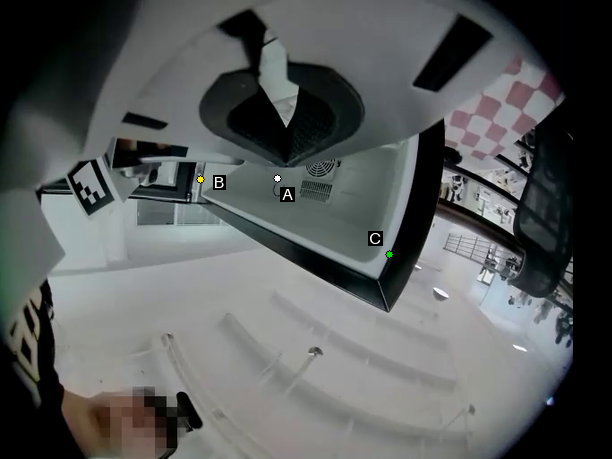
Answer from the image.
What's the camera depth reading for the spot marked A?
Approx. 39.3 cm
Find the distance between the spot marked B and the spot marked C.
Approx. 36.4 cm
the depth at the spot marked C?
Approx. 7.7 cm
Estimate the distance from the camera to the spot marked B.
Approx. 27.6 cm
